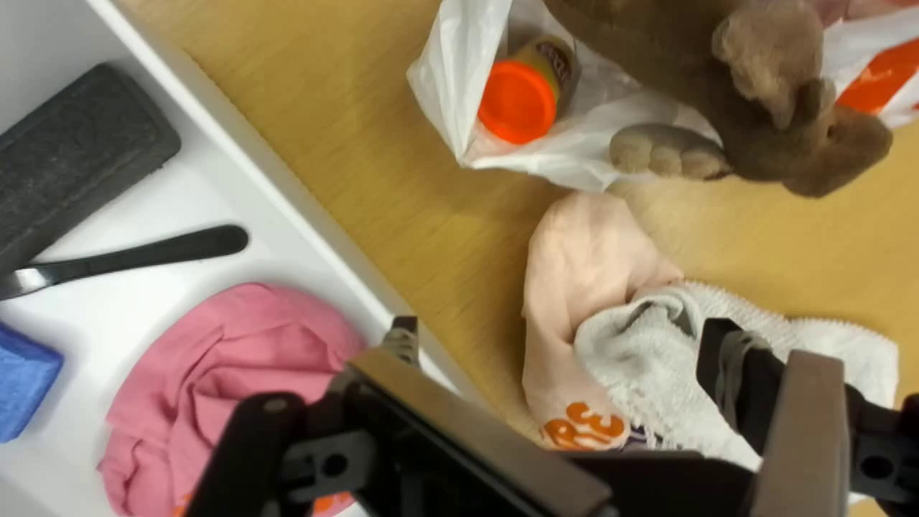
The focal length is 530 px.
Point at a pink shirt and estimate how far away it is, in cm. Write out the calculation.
Pixel: (237, 366)
Edges: (102, 476), (323, 299)
Apparent span = √((323 − 102)² + (476 − 299)²) = 283 px
Actual span ≈ 17.8 cm
Distance from the camera = focal length × actual span / apparent span = 530 × 17.8 / 283 = 33.3 cm
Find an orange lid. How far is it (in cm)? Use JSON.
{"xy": [520, 101], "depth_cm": 30.0}
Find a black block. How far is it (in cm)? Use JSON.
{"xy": [80, 151], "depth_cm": 28.3}
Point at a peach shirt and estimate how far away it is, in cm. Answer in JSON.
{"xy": [574, 259], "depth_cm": 34.1}
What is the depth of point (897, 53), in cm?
27.2
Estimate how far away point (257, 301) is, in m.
0.327
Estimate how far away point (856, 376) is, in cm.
43.6
